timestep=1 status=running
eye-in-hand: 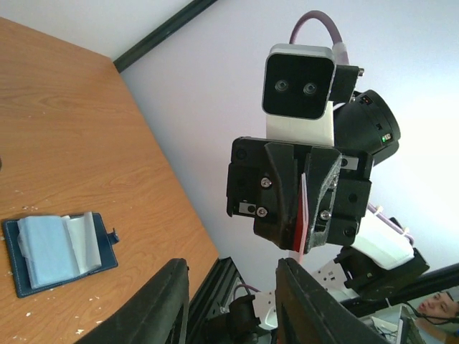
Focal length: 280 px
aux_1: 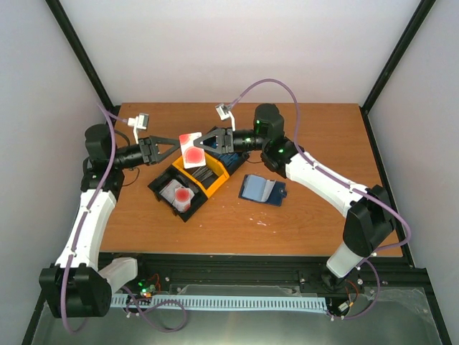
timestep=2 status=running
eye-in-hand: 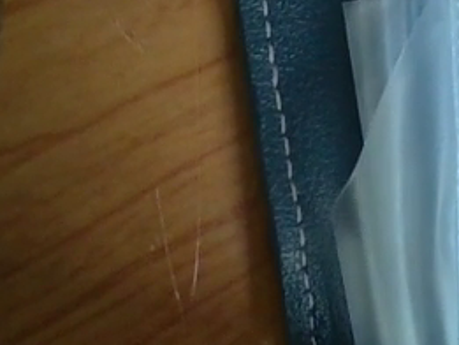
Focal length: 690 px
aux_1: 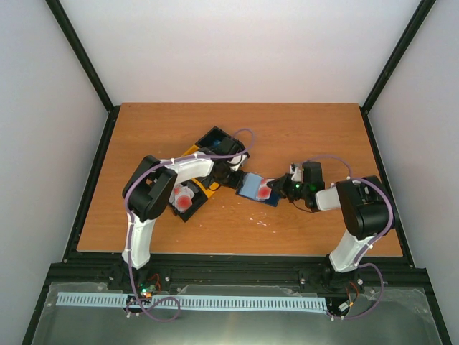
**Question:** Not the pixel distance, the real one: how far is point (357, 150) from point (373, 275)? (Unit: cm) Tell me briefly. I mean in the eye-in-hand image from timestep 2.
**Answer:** Approximately 1.7 centimeters.

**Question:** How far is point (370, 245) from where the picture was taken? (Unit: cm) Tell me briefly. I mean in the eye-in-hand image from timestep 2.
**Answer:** It's about 9.0 centimeters away.

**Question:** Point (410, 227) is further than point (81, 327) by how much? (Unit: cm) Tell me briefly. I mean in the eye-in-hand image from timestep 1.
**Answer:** by 39.5 centimeters

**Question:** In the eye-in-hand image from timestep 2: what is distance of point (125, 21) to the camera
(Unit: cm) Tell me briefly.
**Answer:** Maybe 8.7 centimeters.

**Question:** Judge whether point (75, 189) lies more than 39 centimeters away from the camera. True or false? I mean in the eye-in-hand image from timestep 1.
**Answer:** True

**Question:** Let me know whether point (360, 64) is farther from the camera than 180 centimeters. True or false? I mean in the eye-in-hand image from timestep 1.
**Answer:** False

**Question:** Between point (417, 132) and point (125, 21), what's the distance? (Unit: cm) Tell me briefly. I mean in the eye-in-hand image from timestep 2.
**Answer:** approx 3.9 centimeters

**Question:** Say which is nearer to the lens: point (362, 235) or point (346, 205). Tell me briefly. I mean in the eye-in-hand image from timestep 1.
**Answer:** Point (346, 205) is nearer the lens.

